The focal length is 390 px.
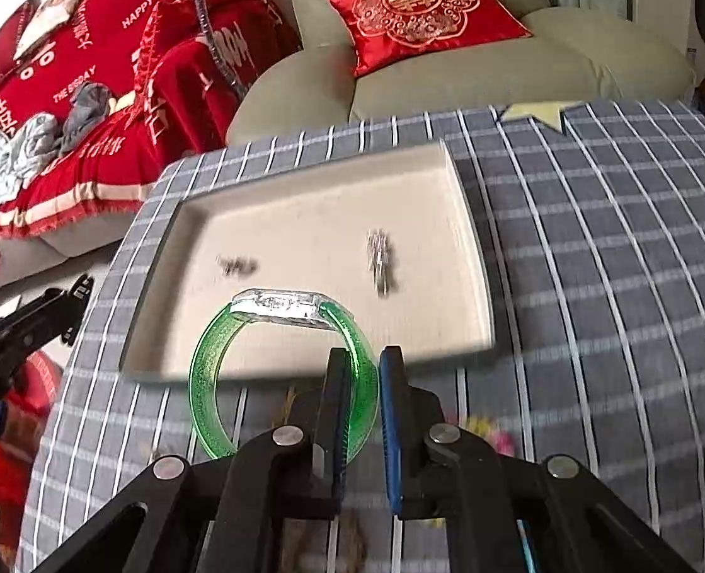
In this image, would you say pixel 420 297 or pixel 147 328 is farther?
pixel 147 328

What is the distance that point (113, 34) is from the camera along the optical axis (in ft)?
3.62

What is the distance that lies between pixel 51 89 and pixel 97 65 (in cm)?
31.2

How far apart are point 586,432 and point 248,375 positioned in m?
0.22

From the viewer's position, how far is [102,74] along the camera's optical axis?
47.21 inches

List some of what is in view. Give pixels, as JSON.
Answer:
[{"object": "green bangle", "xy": [221, 375]}]

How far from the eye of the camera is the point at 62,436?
296 mm

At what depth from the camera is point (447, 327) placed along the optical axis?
262 mm

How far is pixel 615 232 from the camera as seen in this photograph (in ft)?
0.86

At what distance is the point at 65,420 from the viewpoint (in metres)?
0.31

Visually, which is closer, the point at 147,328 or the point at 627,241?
the point at 627,241

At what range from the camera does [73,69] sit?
3.827 ft

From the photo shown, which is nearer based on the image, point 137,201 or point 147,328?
point 147,328

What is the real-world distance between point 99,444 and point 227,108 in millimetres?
784

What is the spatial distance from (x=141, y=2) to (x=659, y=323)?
1.74 m

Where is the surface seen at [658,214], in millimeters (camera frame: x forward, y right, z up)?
(257, 267, 58)

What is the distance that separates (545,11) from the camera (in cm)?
75.0

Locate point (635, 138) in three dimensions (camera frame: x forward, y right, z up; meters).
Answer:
(0.312, 0.304, 0.154)
